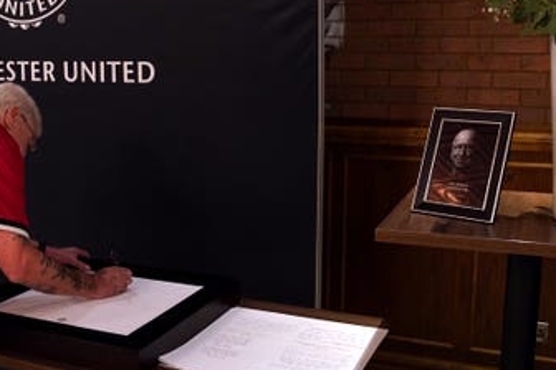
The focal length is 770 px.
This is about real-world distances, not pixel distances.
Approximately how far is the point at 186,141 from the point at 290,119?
42 cm

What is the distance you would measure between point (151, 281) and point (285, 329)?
39 centimetres

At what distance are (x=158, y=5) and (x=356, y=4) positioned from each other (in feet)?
3.85

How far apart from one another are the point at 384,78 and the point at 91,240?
1.53 m

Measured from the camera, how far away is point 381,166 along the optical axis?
348 centimetres

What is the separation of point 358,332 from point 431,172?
0.38 m

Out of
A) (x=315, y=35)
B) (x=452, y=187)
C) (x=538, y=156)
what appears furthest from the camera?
(x=538, y=156)

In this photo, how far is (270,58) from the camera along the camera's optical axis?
2.58 m

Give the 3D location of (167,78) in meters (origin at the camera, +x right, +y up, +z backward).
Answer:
(-0.40, 0.39, -2.76)

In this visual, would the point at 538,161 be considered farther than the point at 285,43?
Yes

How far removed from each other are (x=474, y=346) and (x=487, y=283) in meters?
0.30

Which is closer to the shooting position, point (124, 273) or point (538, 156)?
point (124, 273)

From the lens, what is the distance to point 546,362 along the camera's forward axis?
3.39 metres

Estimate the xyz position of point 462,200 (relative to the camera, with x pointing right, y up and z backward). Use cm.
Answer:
(38, -3, -164)

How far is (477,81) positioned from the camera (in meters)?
3.44

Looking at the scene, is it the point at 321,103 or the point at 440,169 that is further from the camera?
the point at 321,103

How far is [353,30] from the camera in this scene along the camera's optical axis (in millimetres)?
3612

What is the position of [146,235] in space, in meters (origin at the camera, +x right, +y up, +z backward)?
(-0.50, -0.19, -2.90)

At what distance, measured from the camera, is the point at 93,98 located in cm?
291

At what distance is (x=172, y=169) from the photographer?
280 centimetres

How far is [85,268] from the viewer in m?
1.90

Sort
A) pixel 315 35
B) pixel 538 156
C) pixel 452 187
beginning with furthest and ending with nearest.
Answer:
pixel 538 156 → pixel 315 35 → pixel 452 187

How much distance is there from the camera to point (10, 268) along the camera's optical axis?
170 centimetres
